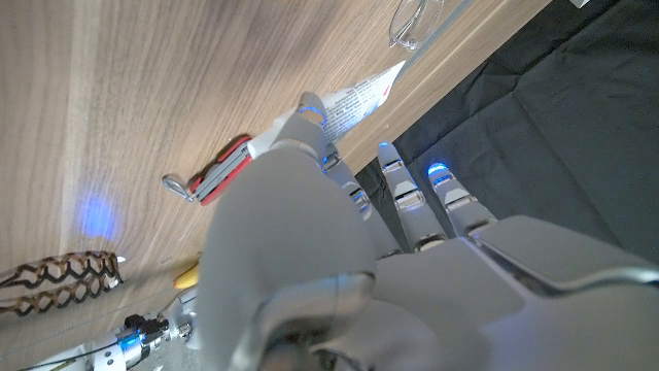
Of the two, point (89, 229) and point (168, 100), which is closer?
point (168, 100)

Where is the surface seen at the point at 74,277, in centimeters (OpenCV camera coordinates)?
(-34.3, 9.9, 30.5)

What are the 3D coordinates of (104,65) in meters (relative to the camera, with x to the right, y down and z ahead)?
(-0.157, -0.084, 0.158)

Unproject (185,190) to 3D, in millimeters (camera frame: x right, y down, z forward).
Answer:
(-205, -9, 323)

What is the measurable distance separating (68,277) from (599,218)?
99.1 centimetres

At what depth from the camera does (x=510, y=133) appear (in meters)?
0.581

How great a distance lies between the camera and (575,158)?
0.526m

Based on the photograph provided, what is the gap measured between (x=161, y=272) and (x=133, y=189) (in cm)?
36.5

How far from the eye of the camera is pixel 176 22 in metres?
0.159

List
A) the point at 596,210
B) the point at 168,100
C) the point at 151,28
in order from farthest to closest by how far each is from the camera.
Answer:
the point at 596,210
the point at 168,100
the point at 151,28

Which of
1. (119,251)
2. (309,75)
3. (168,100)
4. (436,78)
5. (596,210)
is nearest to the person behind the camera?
(168,100)

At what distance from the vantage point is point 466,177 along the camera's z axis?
2.134 feet

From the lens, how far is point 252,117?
10.90 inches

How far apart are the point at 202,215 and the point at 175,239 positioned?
83 millimetres

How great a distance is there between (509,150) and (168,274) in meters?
0.920

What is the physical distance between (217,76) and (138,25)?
0.063m

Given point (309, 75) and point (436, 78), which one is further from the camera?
point (436, 78)

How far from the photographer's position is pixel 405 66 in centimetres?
36.2

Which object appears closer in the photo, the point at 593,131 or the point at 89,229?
the point at 89,229

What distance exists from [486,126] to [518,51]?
162 millimetres

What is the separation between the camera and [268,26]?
195 mm

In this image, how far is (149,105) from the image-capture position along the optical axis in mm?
198

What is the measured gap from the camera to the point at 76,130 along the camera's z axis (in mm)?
183
